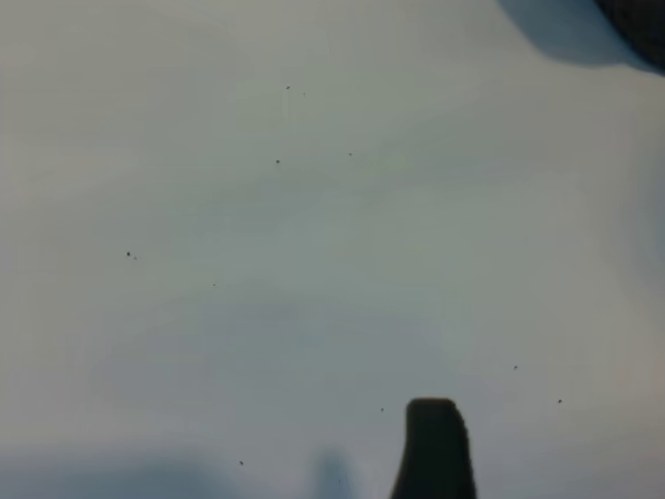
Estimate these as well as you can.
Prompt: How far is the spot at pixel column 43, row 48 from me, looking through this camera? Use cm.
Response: 41.3 centimetres.

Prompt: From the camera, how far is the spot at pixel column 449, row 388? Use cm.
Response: 32.1 centimetres.

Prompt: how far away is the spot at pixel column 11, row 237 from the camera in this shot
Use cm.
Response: 35.4 centimetres.

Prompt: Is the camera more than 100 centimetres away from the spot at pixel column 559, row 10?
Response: No.

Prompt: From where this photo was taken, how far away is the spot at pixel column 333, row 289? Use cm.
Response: 34.3 centimetres.

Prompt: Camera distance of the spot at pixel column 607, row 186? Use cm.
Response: 37.4 centimetres.

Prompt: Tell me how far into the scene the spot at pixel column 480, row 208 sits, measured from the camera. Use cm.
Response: 36.6 centimetres.

